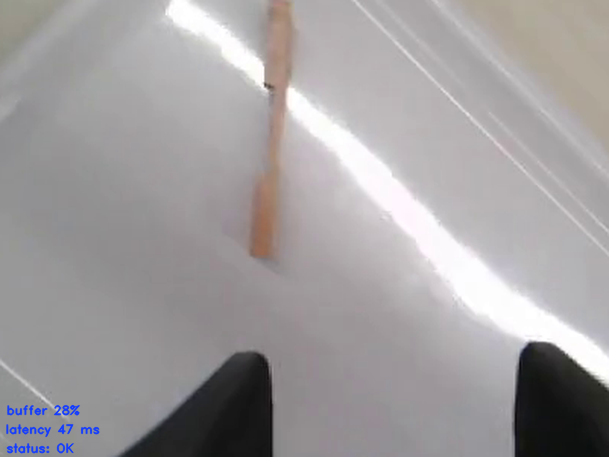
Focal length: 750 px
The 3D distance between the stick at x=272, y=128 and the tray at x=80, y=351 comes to 90 mm.
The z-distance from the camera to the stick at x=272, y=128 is 235 mm.
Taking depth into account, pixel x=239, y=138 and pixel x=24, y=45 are 67 mm apart.
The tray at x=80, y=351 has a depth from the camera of 238 mm.
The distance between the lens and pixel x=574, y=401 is 93 mm.
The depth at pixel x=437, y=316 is 241 mm.
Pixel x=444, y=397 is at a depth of 243 mm.
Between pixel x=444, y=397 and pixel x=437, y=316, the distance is 27 mm.
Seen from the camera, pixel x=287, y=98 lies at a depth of 235 mm.
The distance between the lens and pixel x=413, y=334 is 241 mm.
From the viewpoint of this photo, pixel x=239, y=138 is 235 mm away.
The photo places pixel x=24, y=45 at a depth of 231 mm.
